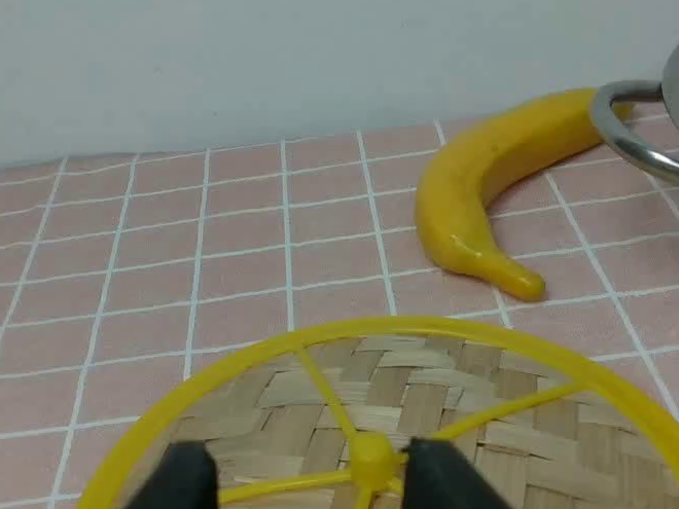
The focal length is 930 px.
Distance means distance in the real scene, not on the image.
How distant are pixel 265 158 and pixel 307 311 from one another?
0.166 m

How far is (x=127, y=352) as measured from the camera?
41.4 cm

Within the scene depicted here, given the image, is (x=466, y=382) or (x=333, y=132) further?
(x=333, y=132)

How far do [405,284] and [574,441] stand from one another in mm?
147

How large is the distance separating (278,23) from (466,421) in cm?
31.7

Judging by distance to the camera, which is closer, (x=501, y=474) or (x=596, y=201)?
(x=501, y=474)

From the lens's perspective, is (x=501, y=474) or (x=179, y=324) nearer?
(x=501, y=474)

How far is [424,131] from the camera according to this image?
57.2 centimetres

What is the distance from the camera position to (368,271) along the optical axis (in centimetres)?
44.8

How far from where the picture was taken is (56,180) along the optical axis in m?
0.571

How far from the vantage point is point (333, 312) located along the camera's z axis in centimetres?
42.2

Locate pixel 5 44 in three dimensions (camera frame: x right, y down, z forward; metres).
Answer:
(-0.200, -0.126, 0.552)

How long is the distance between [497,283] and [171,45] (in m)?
0.261

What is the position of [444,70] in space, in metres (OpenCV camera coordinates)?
(0.064, -0.112, 0.571)

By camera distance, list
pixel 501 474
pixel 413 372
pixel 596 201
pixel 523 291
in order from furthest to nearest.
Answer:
pixel 596 201 → pixel 523 291 → pixel 413 372 → pixel 501 474

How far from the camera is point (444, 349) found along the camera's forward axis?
0.351m

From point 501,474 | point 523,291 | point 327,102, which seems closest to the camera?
point 501,474

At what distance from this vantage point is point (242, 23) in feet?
1.793

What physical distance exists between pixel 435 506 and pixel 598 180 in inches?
16.21

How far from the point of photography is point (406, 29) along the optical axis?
21.77 inches

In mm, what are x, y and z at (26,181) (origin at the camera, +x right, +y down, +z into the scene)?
(-195, -46, 572)

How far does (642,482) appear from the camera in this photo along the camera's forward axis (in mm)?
288

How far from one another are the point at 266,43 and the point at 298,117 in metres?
0.053
